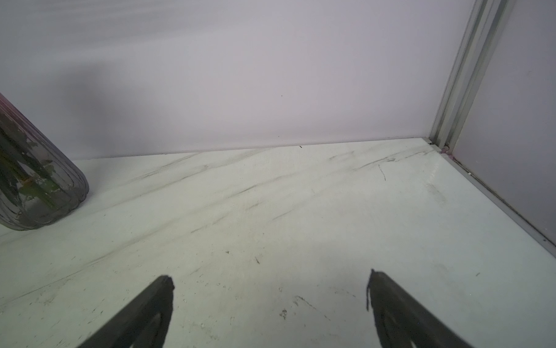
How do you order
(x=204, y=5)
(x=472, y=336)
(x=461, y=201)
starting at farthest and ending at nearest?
(x=204, y=5) → (x=461, y=201) → (x=472, y=336)

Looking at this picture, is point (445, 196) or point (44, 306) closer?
point (44, 306)

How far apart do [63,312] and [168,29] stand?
1.221ft

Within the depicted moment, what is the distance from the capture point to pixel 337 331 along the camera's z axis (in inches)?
6.86

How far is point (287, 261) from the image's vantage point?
0.22 metres

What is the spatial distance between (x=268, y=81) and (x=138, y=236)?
30.0cm

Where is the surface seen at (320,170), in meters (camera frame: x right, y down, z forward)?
(0.069, -0.005, 0.339)

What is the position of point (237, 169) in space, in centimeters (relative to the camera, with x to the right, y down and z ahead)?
(-7.1, -0.8, 35.6)

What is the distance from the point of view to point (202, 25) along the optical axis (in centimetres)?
32.1

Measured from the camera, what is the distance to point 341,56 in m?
0.34

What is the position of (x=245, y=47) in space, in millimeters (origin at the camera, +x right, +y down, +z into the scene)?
(-56, -198, 339)

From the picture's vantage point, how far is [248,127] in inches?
16.33

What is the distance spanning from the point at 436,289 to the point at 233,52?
39.2cm

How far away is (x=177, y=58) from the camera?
1.146 feet

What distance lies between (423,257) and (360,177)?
0.417 feet

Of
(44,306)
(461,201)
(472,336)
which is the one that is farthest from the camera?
(461,201)

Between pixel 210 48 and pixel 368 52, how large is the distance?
0.864 ft

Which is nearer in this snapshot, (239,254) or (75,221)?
(239,254)

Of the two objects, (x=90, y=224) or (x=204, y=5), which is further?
(x=204, y=5)

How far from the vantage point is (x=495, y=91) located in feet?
1.02

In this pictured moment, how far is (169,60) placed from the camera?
13.79 inches

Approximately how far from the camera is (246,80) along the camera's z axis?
0.37m

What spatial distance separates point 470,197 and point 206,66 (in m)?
0.43
